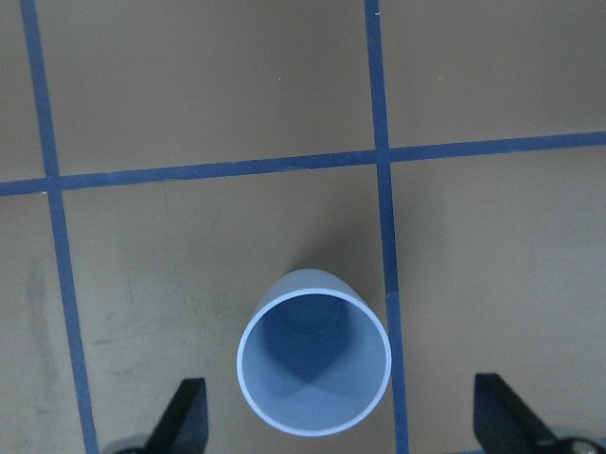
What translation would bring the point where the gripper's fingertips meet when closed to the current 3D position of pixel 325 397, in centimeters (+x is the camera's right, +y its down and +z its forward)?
(0.0, 4.0, 9.3)

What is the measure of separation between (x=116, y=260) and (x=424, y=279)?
0.737ft

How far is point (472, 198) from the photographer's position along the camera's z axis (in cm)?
31.9

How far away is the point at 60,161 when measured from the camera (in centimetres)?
30.7

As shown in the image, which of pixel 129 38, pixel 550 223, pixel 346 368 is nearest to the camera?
pixel 346 368

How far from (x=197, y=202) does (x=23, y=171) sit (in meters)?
0.123

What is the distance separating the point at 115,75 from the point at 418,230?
0.782 feet

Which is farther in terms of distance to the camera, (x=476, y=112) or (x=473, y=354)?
(x=473, y=354)

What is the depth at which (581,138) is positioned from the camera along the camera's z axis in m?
0.315

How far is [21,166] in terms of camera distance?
307 mm

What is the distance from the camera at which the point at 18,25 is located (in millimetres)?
294

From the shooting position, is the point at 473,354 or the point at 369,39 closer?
the point at 369,39

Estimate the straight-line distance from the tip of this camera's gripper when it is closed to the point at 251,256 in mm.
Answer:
171

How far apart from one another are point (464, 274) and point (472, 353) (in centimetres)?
6.2

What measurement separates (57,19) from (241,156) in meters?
0.153

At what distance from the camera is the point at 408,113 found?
0.310 meters

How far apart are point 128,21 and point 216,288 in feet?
0.636

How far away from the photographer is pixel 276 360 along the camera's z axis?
278 mm

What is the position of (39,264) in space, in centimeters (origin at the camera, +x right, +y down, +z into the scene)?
(-19.1, 2.6, 31.6)

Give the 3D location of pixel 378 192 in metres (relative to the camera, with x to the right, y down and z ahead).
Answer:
(0.053, -0.026, 0.316)

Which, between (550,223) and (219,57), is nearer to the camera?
(219,57)

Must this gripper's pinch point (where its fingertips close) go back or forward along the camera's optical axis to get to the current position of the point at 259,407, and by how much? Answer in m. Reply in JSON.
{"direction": "forward", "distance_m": 0.064}

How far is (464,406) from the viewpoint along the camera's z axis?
33.9cm

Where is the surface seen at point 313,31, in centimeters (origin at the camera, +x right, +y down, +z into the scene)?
(0.7, -13.5, 30.0)

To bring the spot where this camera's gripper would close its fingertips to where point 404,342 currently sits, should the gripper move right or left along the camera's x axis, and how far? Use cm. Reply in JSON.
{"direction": "right", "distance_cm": 6.4}

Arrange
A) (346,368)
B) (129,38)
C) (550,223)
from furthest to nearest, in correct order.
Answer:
(550,223)
(129,38)
(346,368)

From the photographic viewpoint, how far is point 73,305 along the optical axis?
32.0cm
